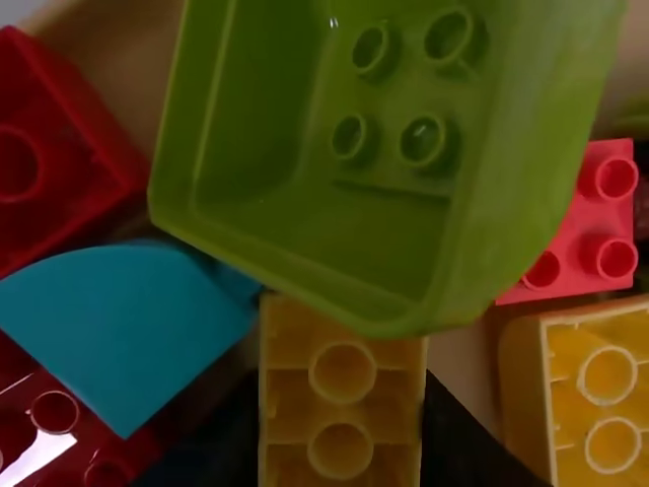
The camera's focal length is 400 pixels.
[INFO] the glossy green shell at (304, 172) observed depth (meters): 0.08
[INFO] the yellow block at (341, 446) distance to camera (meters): 0.07
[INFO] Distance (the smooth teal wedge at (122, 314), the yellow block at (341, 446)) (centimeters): 5
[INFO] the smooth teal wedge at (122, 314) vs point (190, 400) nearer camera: smooth teal wedge at (122, 314)
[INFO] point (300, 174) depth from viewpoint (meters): 0.08
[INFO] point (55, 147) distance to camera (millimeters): 71
